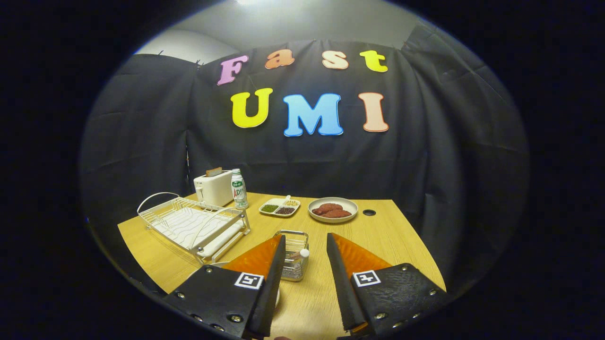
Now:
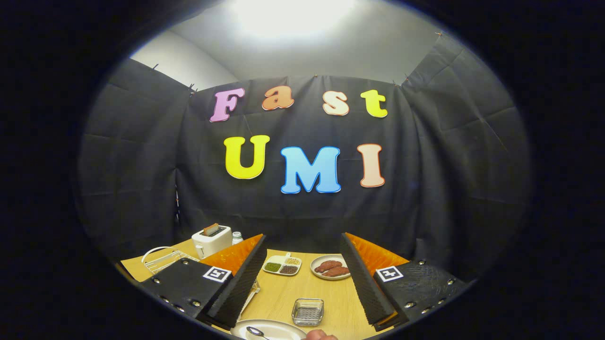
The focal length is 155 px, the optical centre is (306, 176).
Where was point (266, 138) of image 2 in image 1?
[270, 90]
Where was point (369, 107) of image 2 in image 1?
[369, 64]
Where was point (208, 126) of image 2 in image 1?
[216, 89]
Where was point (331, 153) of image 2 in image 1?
[332, 99]
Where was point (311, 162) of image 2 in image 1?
[312, 107]
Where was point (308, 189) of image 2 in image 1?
[310, 131]
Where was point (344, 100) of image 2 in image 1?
[343, 57]
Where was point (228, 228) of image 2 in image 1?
[230, 171]
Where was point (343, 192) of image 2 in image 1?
[346, 136]
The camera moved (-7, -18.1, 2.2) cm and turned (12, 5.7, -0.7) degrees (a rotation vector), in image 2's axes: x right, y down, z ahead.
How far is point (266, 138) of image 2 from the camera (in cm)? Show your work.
Same point in image 1: (270, 90)
Lens distortion: too large to triangulate
Depth by eye ≈ 88.0 cm
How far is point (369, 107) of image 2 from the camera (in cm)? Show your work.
Same point in image 1: (369, 64)
Lens distortion: too large to triangulate
Depth by eye ≈ 88.2 cm
